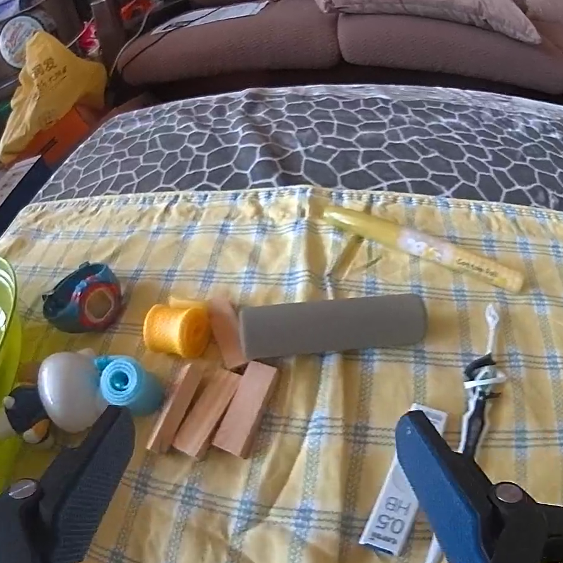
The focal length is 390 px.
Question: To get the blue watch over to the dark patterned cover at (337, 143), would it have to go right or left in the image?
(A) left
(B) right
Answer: (B) right

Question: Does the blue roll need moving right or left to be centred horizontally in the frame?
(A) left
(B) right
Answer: (B) right

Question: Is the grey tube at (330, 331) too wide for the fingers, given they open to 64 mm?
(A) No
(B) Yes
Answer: (A) No

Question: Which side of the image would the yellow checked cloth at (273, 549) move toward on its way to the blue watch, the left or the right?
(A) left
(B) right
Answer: (A) left

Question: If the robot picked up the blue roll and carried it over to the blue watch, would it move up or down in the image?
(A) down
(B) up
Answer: (B) up

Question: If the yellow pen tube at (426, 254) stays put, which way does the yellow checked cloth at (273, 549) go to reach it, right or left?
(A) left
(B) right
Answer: (B) right

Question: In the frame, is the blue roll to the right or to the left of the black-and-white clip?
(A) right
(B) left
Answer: (B) left

